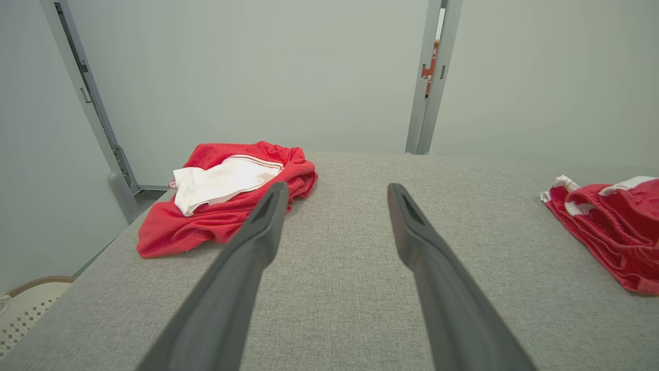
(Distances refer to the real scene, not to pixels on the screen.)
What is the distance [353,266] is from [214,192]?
0.167 meters

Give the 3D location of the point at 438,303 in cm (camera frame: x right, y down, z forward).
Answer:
(2.7, 3.1, 6.1)

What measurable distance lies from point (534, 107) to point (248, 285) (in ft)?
3.006

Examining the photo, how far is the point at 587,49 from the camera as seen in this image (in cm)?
62.7

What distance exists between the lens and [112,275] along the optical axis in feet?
0.807

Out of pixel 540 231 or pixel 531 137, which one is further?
pixel 531 137

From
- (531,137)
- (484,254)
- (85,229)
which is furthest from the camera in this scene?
(531,137)

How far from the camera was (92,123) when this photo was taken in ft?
1.906

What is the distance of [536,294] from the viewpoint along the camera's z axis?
218 millimetres

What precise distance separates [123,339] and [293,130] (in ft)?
2.147

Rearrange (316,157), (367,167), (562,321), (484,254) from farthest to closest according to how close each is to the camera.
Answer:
1. (316,157)
2. (367,167)
3. (484,254)
4. (562,321)

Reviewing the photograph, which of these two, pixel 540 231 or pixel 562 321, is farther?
pixel 540 231

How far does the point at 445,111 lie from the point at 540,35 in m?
0.290

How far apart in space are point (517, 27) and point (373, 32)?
1.205ft

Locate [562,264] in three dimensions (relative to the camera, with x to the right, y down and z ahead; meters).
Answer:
(0.235, 0.088, 0.243)

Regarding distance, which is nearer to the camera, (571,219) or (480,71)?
(571,219)

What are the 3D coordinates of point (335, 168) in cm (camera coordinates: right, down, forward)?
(1.1, -1.5, 42.0)

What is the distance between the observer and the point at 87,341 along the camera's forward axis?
187 mm

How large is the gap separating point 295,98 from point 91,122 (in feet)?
1.667

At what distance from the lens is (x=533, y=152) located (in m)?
0.775

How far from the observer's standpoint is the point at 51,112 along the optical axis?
48.9 cm

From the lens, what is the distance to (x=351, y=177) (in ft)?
1.278

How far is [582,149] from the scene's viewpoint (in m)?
0.762
